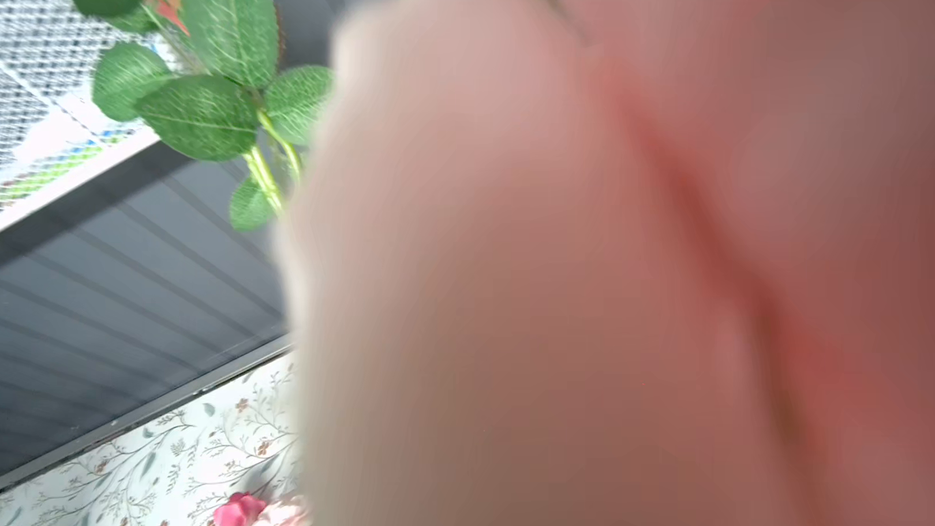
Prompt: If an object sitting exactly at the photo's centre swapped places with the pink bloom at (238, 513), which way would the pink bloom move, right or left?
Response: Right

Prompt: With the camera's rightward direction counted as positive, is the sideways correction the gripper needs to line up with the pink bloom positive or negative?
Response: Negative

